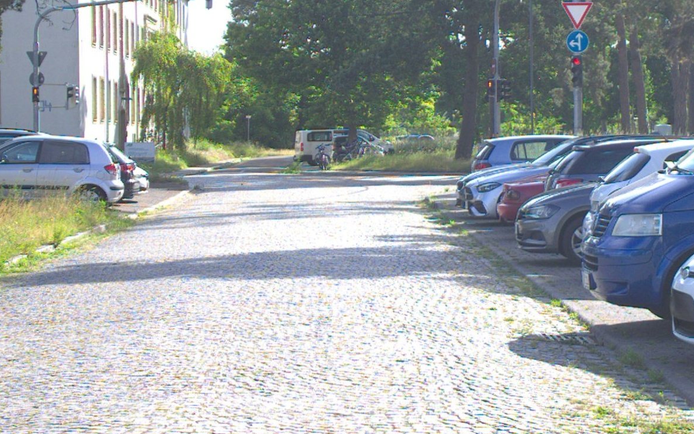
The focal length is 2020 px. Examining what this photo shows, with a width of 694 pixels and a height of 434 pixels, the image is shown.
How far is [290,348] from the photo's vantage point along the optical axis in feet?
48.2

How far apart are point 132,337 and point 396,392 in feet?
12.0

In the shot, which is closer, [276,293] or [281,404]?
[281,404]

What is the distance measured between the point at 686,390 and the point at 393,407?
7.57ft

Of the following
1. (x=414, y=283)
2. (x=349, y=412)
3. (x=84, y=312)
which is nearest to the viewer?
(x=349, y=412)

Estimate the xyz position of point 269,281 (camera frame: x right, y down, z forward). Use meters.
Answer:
(-0.79, 0.66, 20.81)

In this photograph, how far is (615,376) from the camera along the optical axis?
13748 mm

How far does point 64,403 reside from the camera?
1172 centimetres

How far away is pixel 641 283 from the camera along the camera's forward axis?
1556cm

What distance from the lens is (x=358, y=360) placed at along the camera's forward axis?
45.6 ft

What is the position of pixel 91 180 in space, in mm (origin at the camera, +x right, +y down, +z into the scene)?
(-4850, -683, 38487)

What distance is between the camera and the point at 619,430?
11014 mm

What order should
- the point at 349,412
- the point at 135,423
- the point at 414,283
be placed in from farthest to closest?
the point at 414,283 > the point at 349,412 > the point at 135,423

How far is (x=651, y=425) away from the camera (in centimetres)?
1120

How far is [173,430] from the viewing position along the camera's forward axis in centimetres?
1052

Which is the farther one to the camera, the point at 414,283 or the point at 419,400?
the point at 414,283

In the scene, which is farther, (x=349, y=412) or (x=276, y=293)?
(x=276, y=293)

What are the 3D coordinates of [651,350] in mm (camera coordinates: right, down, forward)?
(2262, 985, 15093)

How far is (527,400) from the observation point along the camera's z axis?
39.8ft

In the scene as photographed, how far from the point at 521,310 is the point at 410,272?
14.2 feet

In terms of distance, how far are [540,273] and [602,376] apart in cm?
937

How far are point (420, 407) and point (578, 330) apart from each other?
5.38m

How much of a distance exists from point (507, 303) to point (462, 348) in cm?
377
